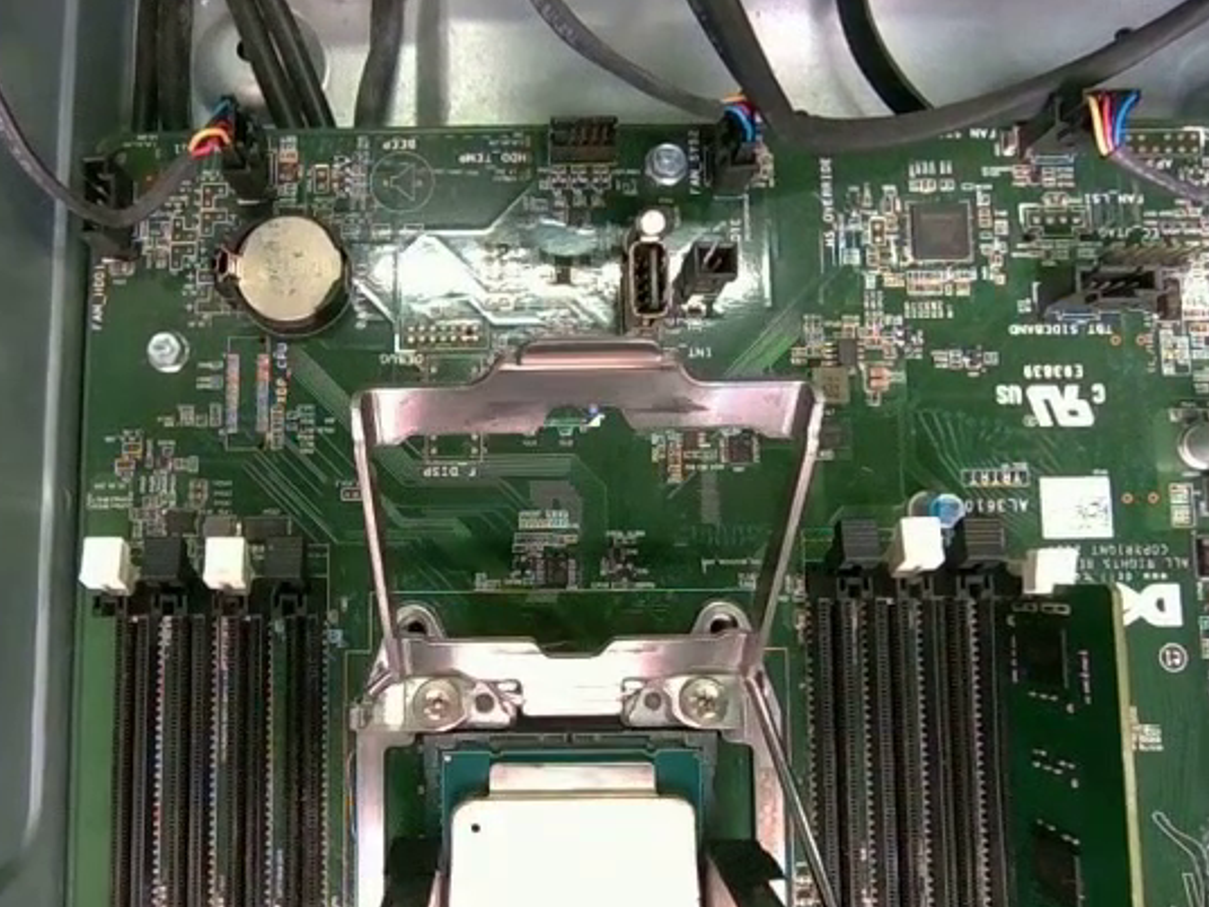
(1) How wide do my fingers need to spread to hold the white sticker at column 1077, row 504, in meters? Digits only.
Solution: 0.013
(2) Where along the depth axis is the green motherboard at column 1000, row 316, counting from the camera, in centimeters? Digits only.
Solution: 16.7
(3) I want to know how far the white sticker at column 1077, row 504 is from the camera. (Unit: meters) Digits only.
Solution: 0.163
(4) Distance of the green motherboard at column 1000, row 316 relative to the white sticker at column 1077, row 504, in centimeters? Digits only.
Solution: 3.8
